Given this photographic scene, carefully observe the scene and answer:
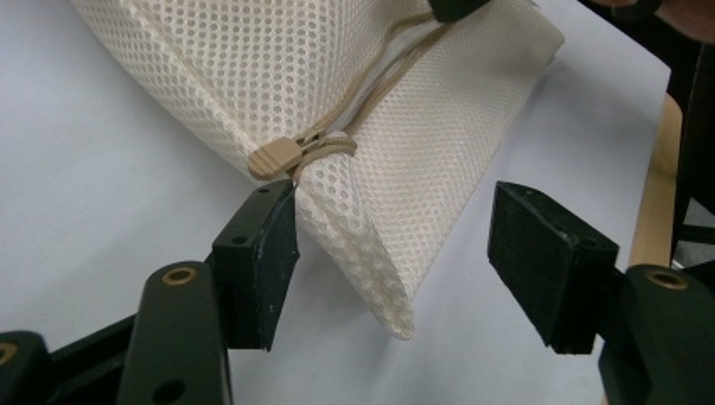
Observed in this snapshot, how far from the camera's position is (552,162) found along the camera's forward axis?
22.6 centimetres

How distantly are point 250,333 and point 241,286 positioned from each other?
0.39 inches

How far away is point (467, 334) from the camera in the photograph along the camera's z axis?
0.516 feet

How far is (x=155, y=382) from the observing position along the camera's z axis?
46 millimetres

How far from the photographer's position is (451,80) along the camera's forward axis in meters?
0.212

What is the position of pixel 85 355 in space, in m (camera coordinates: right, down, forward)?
(-0.044, 0.024, 0.058)

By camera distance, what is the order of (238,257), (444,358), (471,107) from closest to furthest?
(238,257)
(444,358)
(471,107)

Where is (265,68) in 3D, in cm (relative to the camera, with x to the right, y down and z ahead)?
(-3.1, -4.5, 12.3)

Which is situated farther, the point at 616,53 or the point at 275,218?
the point at 616,53

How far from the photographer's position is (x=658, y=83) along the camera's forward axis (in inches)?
12.49

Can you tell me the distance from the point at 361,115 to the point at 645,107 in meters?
0.258

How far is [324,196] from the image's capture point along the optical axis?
100mm

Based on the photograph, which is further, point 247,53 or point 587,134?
point 587,134

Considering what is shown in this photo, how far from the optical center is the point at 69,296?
0.118 metres

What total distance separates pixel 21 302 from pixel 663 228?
34.9 cm

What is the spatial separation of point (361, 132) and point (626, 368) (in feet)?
0.453

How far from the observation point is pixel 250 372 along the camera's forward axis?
0.125 meters

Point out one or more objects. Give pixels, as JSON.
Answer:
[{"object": "small tan plastic cord stopper", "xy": [277, 157]}]
